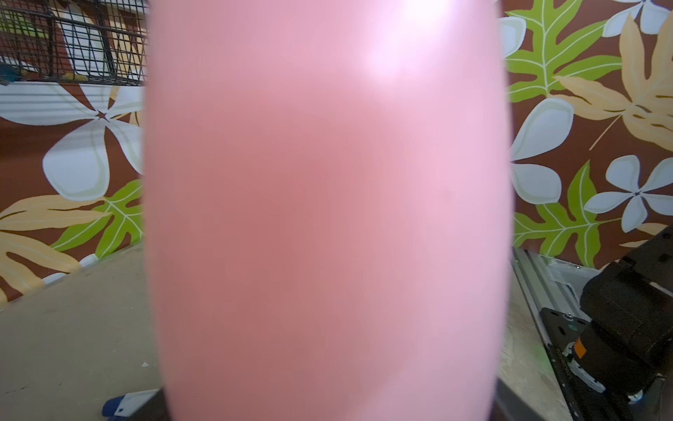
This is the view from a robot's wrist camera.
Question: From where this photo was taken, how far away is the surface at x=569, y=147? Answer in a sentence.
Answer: The estimated depth of the surface at x=569, y=147 from the camera is 46.7 cm.

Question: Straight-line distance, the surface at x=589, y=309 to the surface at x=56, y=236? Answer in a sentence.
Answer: Going straight from the surface at x=589, y=309 to the surface at x=56, y=236 covers 77.7 cm.

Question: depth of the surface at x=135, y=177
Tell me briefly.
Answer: The depth of the surface at x=135, y=177 is 46.5 cm.

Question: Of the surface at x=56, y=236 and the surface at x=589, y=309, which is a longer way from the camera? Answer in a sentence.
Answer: Of the surface at x=56, y=236 and the surface at x=589, y=309, the one farther from the camera is the surface at x=56, y=236.

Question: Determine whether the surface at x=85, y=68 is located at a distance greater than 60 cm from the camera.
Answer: no

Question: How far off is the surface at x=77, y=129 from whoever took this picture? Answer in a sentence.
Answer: The surface at x=77, y=129 has a depth from the camera of 37.4 cm.

